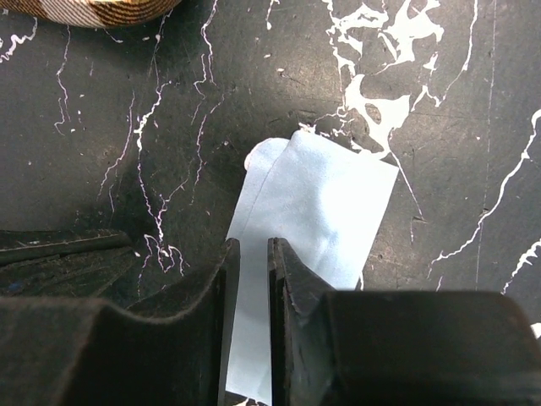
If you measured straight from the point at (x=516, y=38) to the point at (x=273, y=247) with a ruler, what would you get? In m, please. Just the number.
0.124
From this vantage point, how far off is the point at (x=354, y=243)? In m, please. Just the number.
0.149
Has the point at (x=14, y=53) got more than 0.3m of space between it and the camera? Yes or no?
no
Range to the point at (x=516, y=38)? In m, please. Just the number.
0.127
